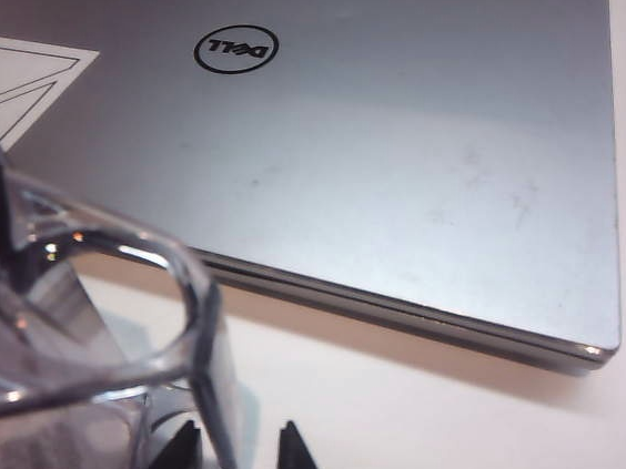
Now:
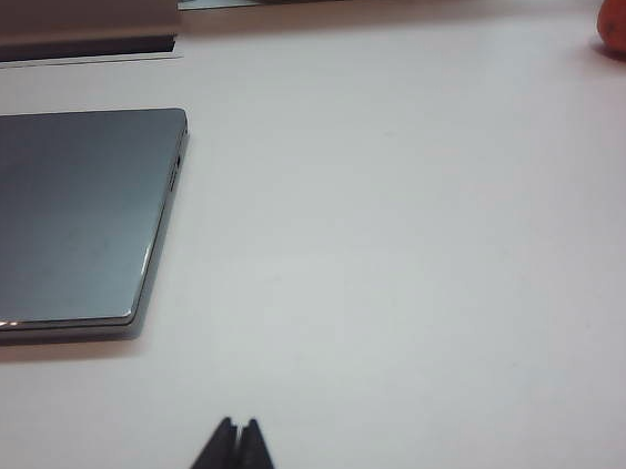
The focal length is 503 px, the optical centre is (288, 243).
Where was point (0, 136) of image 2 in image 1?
out of view
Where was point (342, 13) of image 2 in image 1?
out of view
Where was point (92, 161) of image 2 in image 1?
[469, 30]
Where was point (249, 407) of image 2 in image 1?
out of view
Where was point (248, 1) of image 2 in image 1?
out of view
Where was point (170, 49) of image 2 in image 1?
out of view
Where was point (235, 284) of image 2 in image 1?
out of view
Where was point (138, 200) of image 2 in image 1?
[567, 113]
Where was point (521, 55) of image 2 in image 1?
out of view
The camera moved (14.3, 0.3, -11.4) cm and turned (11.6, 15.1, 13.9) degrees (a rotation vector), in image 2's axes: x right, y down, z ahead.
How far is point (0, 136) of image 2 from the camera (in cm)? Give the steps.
In image 1: out of view, so can't triangulate
Depth by eye ~ 40.4 cm
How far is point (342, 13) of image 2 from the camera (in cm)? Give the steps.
In image 1: out of view, so can't triangulate
Depth by eye ~ 64.0 cm
